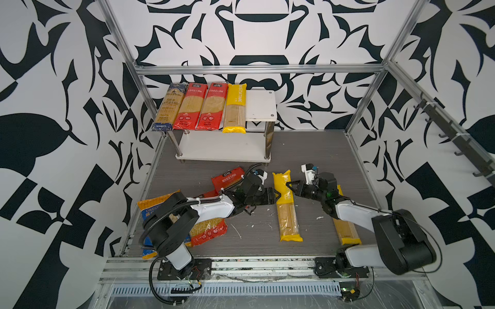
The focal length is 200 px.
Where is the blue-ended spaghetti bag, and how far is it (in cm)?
(168, 109), 80.1 cm
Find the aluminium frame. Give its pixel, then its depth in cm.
(143, 69), 94.6 cm
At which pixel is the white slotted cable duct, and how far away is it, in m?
(319, 288), 0.720 m
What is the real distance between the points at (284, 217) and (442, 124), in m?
0.65
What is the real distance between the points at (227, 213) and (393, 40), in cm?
103.9
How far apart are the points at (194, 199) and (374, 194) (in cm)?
94.9
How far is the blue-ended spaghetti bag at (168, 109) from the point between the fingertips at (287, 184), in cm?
60.7
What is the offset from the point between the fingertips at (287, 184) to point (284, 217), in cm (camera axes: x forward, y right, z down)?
-4.4, -1.9, 13.9
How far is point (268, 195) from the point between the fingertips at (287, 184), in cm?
16.6
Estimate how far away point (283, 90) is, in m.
1.07
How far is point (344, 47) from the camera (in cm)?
89.8
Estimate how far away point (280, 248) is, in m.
0.81
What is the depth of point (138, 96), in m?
1.02
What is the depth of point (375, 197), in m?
1.00
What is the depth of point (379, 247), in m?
0.47
